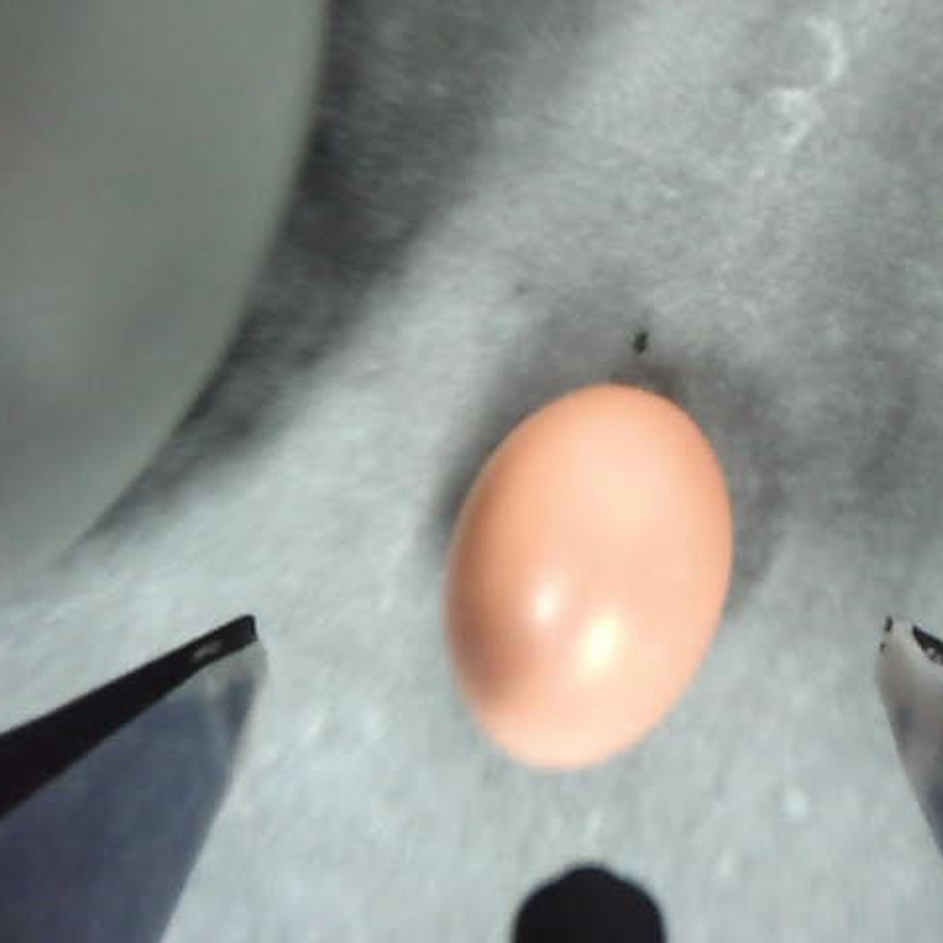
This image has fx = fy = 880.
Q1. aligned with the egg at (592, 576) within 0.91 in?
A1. yes

